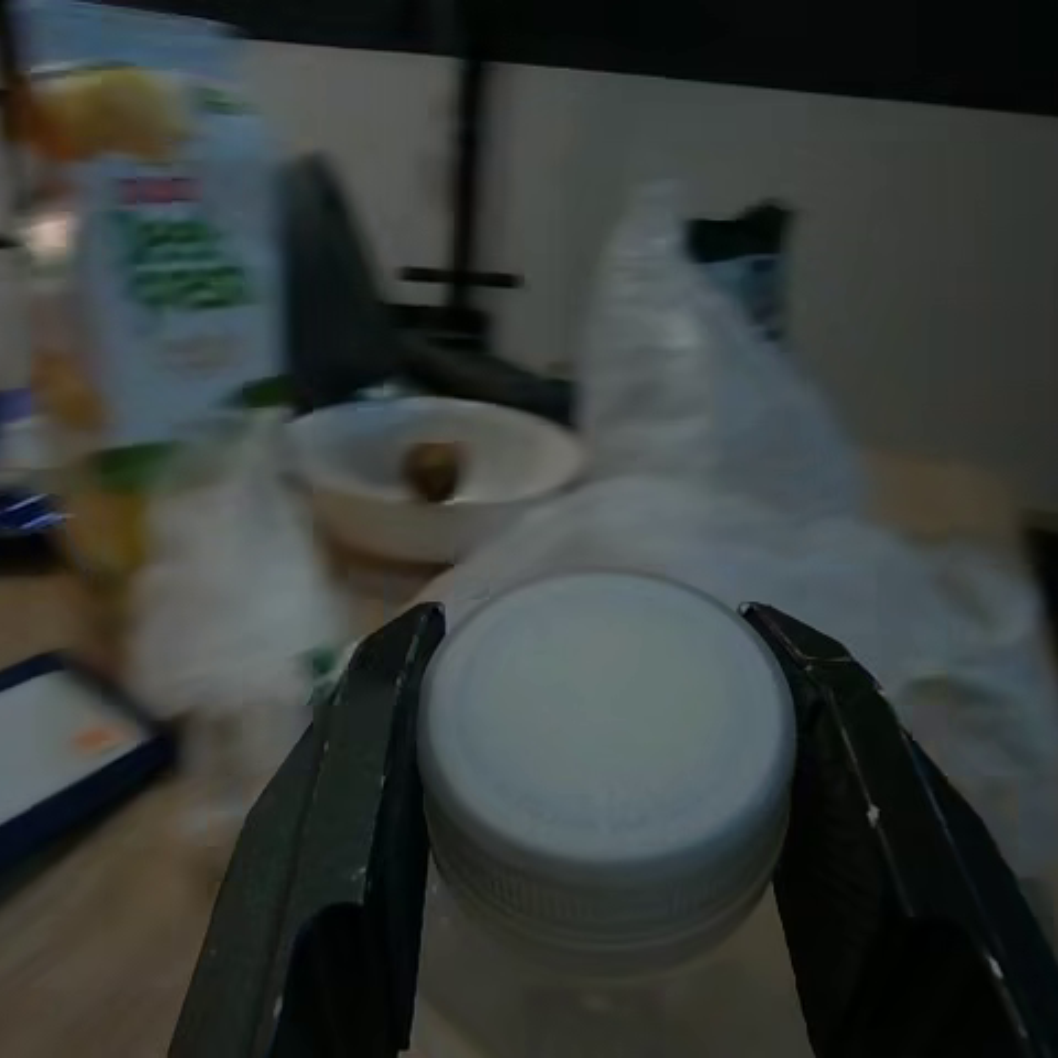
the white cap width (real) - 3.3 cm
